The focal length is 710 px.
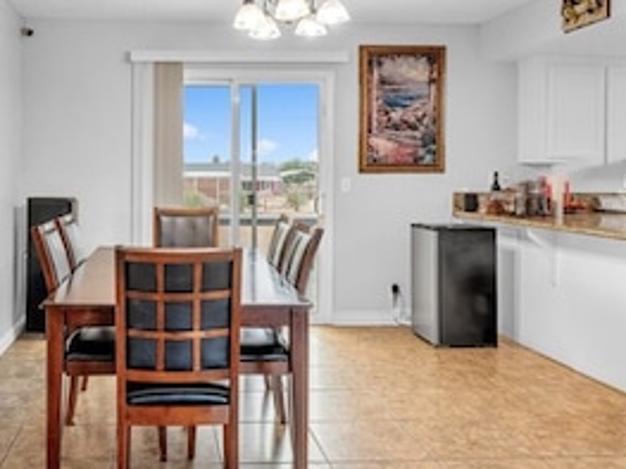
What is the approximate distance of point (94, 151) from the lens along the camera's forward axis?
17.6 ft

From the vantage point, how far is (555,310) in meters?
5.10

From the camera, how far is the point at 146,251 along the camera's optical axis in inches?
90.1

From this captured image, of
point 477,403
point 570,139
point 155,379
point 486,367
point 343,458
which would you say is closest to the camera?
point 155,379

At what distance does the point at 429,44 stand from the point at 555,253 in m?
1.96

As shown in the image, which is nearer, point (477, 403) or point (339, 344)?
point (477, 403)

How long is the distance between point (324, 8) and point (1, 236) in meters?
2.71

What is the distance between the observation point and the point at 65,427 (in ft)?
10.9

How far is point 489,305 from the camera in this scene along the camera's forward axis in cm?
539

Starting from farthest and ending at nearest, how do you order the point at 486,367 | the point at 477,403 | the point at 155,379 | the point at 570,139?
the point at 570,139, the point at 486,367, the point at 477,403, the point at 155,379

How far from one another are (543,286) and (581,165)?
134 cm

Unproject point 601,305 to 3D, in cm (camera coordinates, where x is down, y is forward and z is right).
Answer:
(40, 464, 165)

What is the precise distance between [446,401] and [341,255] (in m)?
1.98

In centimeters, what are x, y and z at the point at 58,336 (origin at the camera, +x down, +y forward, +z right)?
(37, 250, -94)

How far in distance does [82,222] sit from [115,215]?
269 mm

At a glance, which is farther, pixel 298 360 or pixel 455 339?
pixel 455 339

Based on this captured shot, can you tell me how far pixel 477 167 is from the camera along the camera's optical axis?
6.07 meters

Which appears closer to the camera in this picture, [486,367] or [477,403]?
[477,403]

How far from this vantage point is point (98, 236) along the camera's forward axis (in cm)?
546

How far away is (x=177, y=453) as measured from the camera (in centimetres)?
313

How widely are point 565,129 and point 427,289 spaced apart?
5.33 feet

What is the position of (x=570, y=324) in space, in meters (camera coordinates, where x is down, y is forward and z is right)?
(0.55, 4.96, 1.58)

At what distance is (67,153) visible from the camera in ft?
17.5
